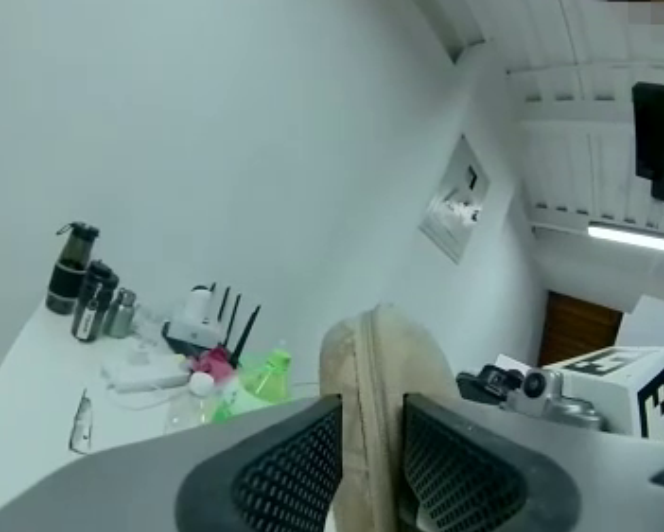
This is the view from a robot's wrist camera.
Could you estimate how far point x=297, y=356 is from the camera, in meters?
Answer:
About 1.325 meters.
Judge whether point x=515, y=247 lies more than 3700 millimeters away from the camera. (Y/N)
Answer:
N.
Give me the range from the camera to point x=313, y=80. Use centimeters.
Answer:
About 103.2 centimeters.
